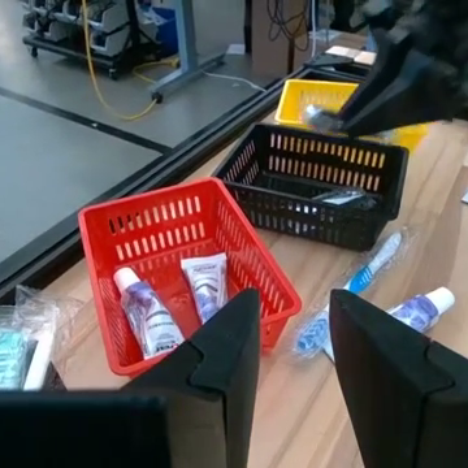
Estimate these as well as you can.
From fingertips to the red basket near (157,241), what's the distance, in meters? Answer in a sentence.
Distance is 0.26 m.

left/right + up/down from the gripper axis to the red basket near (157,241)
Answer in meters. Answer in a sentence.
Move the gripper 0.09 m left and 0.07 m down.

